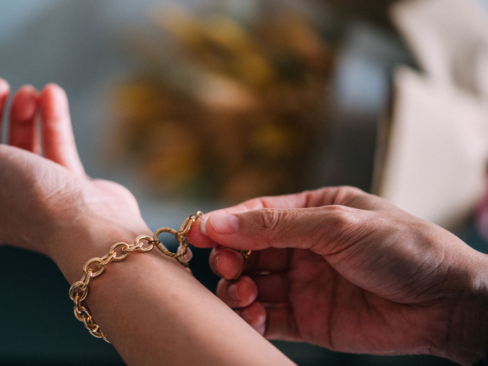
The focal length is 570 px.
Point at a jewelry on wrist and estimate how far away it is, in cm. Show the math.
Position in the image: (125, 251)
Edges: (74, 300), (203, 217)
Apparent size = sqrt((203 - 74)**2 + (300 - 217)**2) = 153 px
Physical size ~ 8.5 cm
Distance = focal length * physical size / apparent size = 570 * 8.5 / 153 = 31.7 cm
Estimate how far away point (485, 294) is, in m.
0.300
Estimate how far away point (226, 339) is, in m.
0.262
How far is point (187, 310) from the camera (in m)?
0.279
